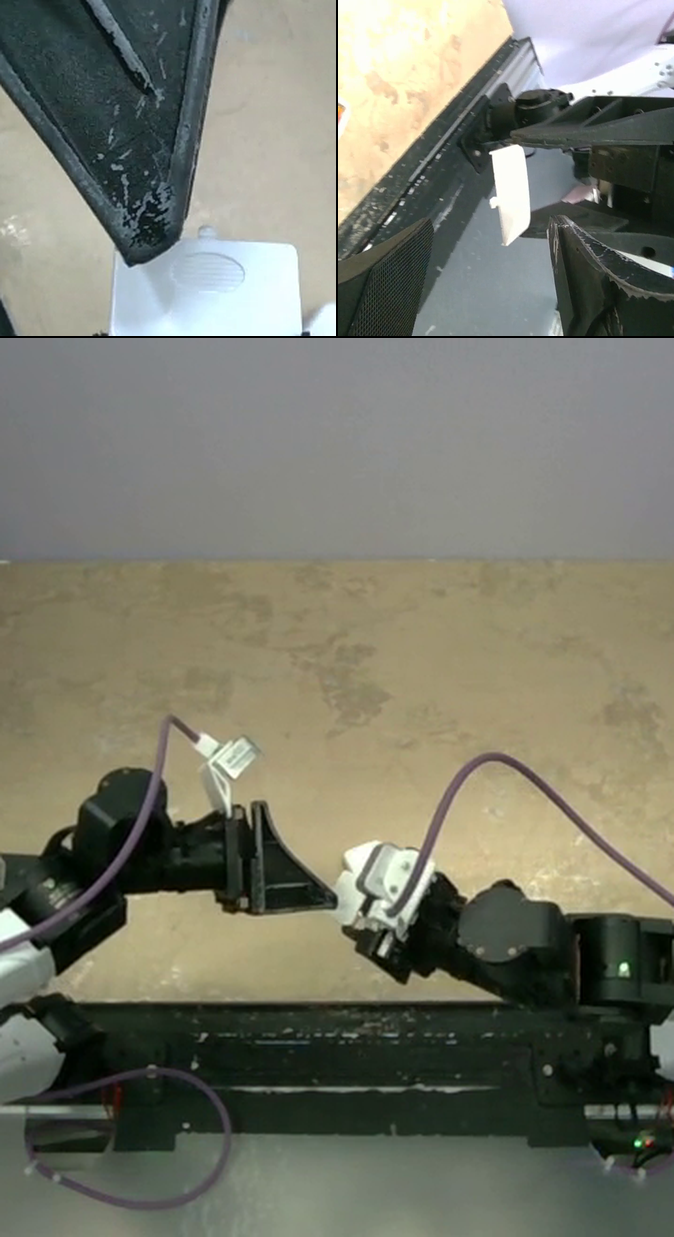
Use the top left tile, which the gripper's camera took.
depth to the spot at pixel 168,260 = 14.9 cm
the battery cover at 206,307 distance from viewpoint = 14.3 cm
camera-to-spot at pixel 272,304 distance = 14.5 cm
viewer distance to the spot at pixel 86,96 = 12.3 cm
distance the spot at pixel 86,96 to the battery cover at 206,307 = 5.9 cm
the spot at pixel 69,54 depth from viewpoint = 12.3 cm
